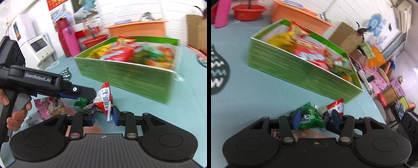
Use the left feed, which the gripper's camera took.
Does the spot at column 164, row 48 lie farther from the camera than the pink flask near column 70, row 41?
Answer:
No
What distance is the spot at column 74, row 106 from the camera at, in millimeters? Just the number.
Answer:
209
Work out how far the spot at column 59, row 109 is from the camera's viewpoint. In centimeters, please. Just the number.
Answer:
15.9
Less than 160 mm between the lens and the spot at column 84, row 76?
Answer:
No
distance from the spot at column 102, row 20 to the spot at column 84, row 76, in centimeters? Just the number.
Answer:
49.0
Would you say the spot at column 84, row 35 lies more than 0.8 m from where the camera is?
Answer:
No
